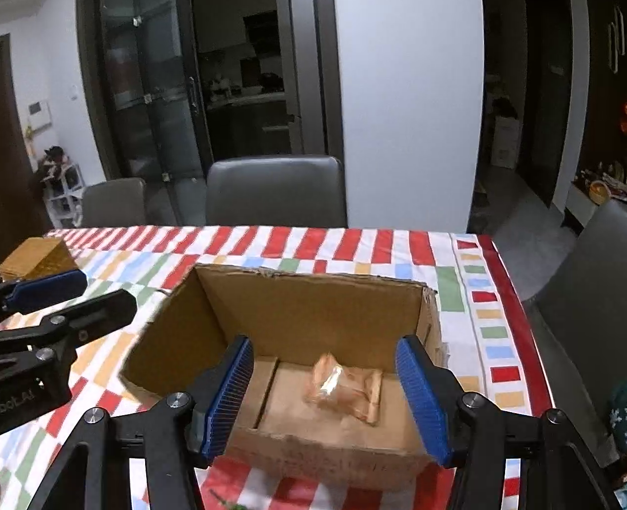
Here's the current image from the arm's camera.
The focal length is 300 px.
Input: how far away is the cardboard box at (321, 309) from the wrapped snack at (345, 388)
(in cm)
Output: ~8.9 cm
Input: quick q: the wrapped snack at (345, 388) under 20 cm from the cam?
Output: No
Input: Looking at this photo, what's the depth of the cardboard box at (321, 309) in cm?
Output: ~28.3 cm
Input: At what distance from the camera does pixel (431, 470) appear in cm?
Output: ~22.8 cm
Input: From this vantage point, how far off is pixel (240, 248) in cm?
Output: ~58.5 cm
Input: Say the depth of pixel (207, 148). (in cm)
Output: ~148.2 cm
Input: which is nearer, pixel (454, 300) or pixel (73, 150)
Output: Pixel (454, 300)
